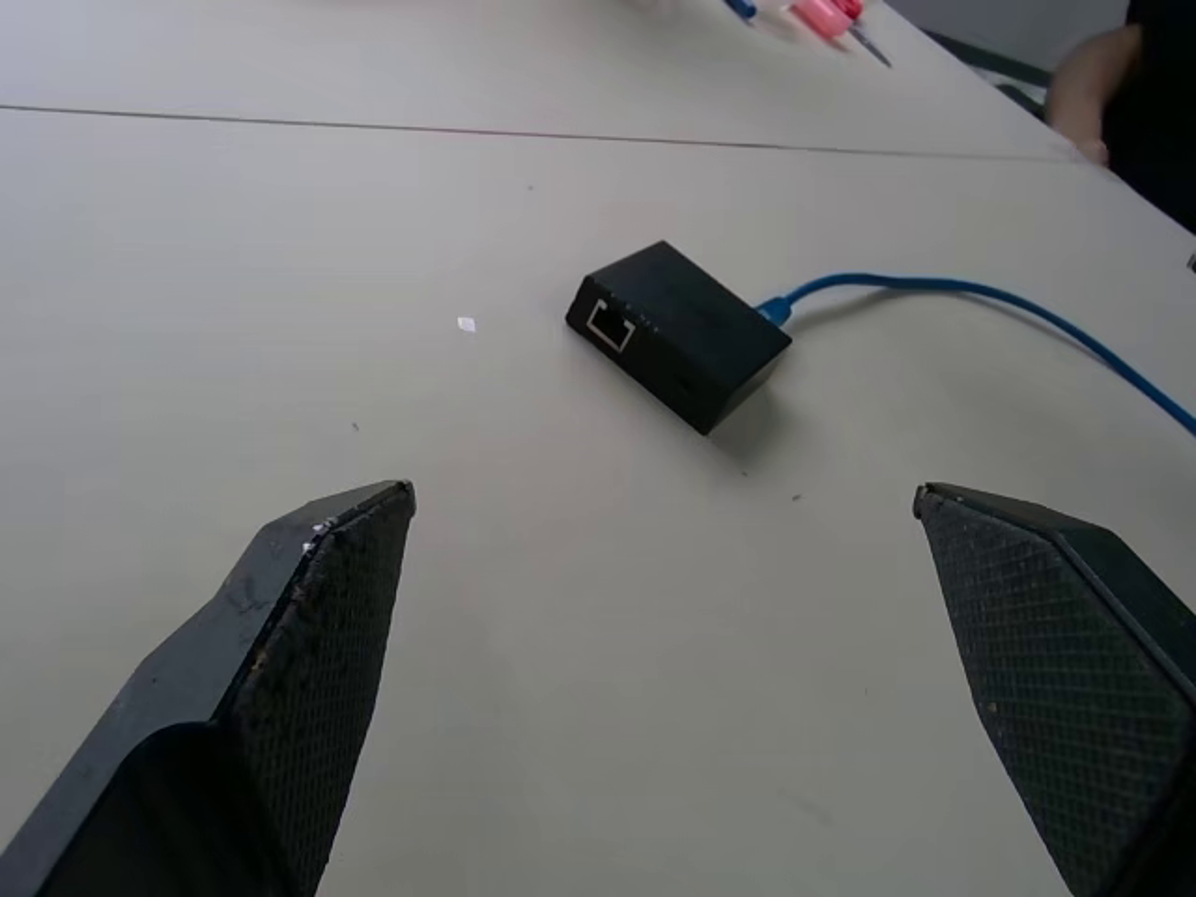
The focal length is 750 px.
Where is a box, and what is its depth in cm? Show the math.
Pixel: (677, 333)
Endpoints: (602, 268), (749, 389)
Apparent size = √((749 − 602)² + (389 − 268)²) = 190 px
Actual size ≈ 5.7 cm
Depth = focal length × actual size / apparent size = 750 × 5.7 / 190 = 22.5 cm
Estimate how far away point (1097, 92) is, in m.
0.811
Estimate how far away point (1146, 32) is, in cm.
81.7
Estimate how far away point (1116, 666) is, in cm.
6.3
